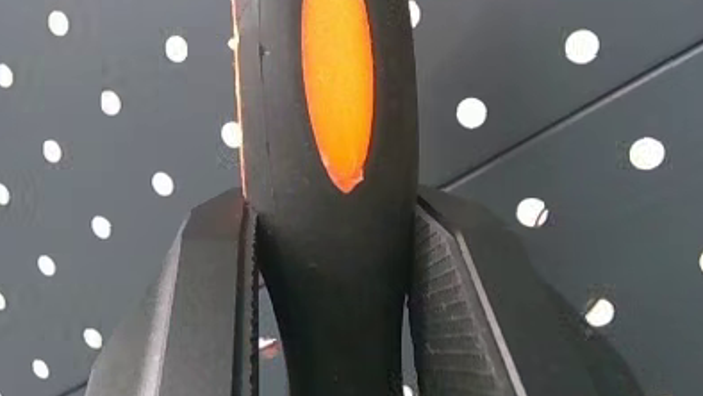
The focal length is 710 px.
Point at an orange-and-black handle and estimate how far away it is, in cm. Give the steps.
Location: (322, 29)
Opposite edges: (245, 187), (416, 178)
Size in the image = √((416 - 245)² + (187 - 178)²) = 171 px
Real size ≈ 2.1 cm
Depth = focal length · real size / size in the image = 710 · 2.1 / 171 = 8.7 cm
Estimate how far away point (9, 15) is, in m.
0.186
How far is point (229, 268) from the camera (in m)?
0.075
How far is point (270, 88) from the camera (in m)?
0.086
